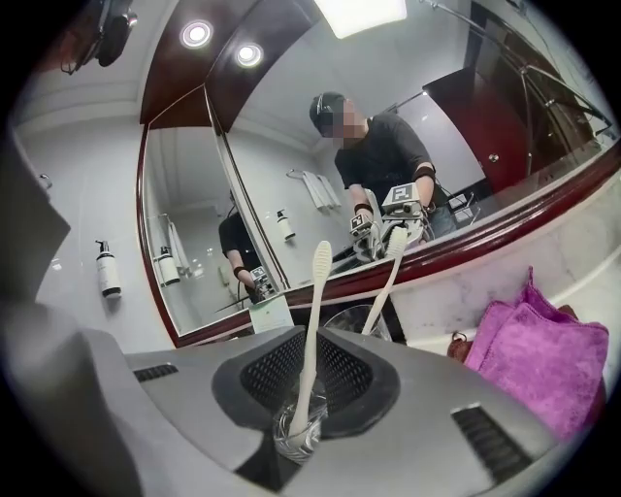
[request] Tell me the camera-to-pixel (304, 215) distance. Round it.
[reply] It's 1.04 m away.
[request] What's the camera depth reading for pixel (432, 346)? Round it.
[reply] Roughly 0.14 m from the viewpoint.
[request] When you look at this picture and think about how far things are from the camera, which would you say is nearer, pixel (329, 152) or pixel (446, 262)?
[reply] Pixel (446, 262) is nearer the lens.
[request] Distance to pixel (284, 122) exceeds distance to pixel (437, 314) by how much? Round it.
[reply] Pixel (284, 122) is farther by 0.95 m.
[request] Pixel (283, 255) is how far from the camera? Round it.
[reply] It's about 0.77 m away.
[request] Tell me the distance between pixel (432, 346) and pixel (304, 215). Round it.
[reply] They're about 1.01 m apart.
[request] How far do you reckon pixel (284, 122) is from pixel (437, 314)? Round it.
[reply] They're about 1.66 m apart.
